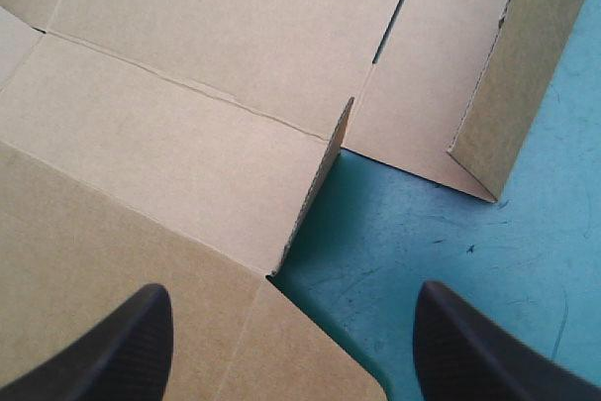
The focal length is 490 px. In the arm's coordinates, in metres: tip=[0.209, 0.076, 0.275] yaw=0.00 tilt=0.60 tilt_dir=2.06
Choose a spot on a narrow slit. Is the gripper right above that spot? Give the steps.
Narrow slit: at (381, 44)
Spot straight below the gripper: (379, 290)
Offset right in the picture ≈ 0.003 m
Offset up in the picture ≈ 0.164 m
Picture right, in the arm's axes = (cos(yaw), sin(yaw)) = (cos(0.00), sin(0.00)) = (1.000, 0.000)
Picture up, in the arm's axes = (-sin(yaw), cos(yaw)) = (0.000, 1.000)
Move = offset right × picture right + offset up × picture up = 0.003 × (1.000, 0.000) + 0.164 × (0.000, 1.000) = (0.003, 0.164) m
Goal = tip + move = (0.209, 0.076) + (0.003, 0.164) = (0.212, 0.240) m
Distance to move = √(0.003² + 0.164²) = 0.164 m
Lined up (within 0.02 m)? 0.164 ≥ 0.02, so no
